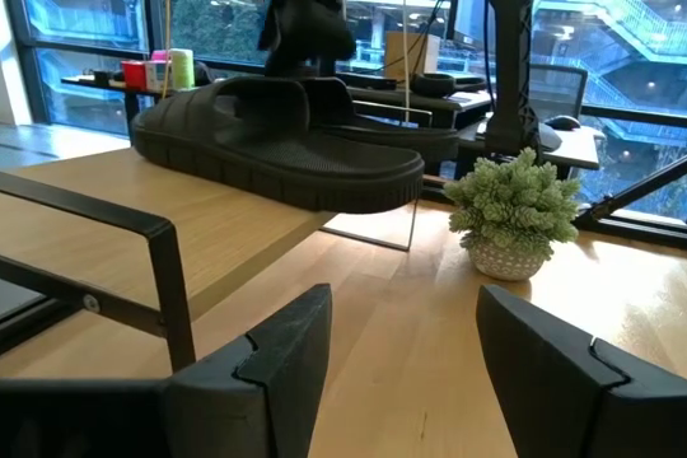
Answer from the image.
fingertips to the plant at 514,202 under 600 mm? Return a boolean. Answer: true
